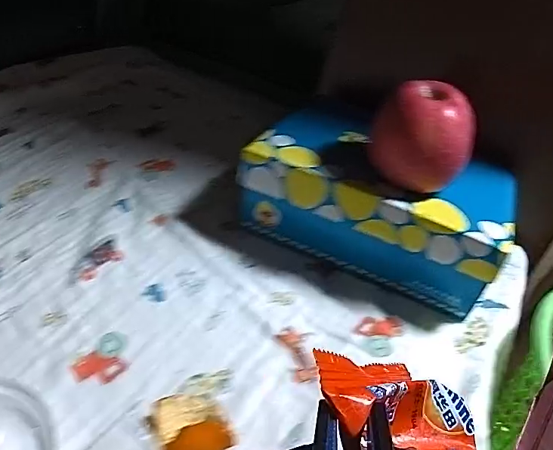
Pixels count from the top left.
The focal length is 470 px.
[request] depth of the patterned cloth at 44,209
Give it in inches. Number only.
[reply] 15.8
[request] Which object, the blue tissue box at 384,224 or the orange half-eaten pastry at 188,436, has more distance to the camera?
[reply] blue tissue box
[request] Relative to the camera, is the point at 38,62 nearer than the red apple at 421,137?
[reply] No
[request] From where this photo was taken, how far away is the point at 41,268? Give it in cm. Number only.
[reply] 34.3
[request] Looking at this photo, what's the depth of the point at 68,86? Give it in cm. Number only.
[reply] 60.0
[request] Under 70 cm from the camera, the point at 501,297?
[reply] Yes
